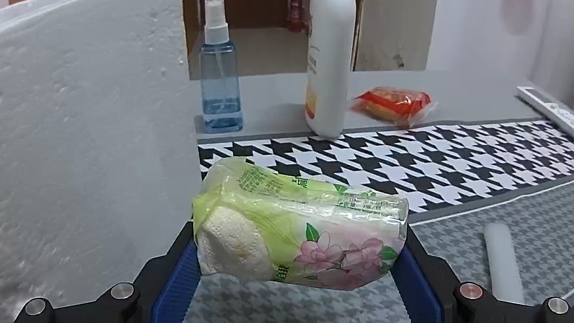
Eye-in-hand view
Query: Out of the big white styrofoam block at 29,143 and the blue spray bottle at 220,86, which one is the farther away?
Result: the blue spray bottle
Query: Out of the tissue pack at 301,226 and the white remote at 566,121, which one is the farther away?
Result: the white remote
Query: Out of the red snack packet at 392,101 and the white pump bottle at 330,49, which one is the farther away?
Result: the red snack packet
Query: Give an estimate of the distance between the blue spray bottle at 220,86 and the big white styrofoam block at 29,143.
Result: approximately 23.2 centimeters
